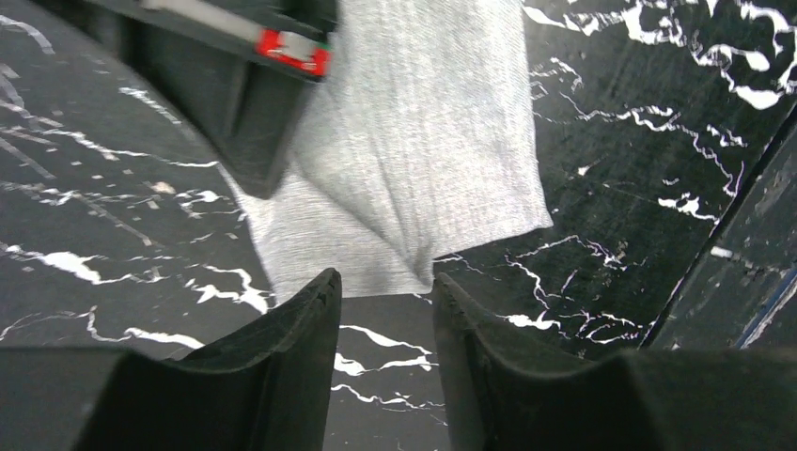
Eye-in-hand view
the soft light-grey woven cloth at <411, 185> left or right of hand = right
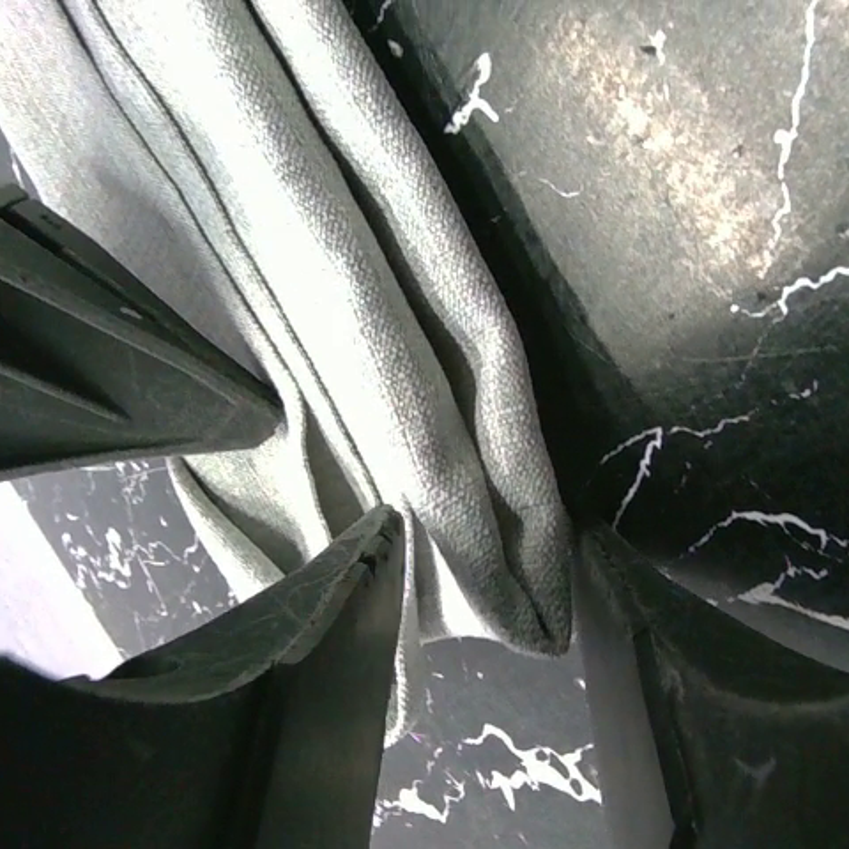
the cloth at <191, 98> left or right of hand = left
